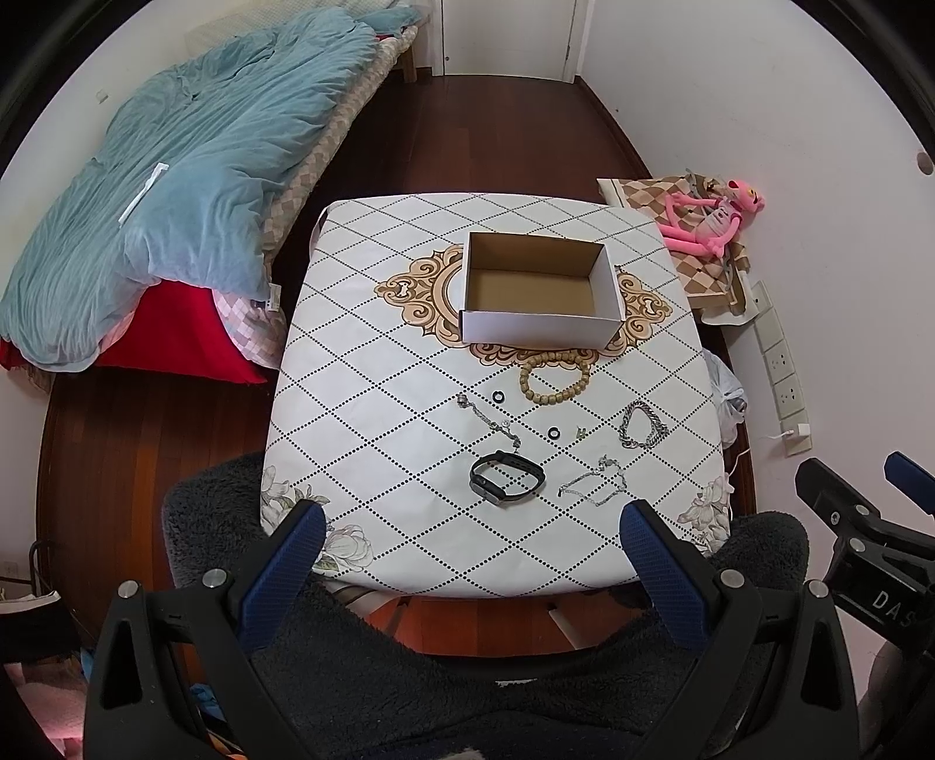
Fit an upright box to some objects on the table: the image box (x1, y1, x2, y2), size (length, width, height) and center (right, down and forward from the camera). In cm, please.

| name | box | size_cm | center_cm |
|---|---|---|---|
| black fitness tracker | [470, 451, 545, 505] | [7.1, 5.4, 3.0] | [4.0, 10.0, 35.2] |
| white cardboard box | [459, 232, 625, 350] | [18.5, 14.0, 6.9] | [8.8, -10.9, 41.9] |

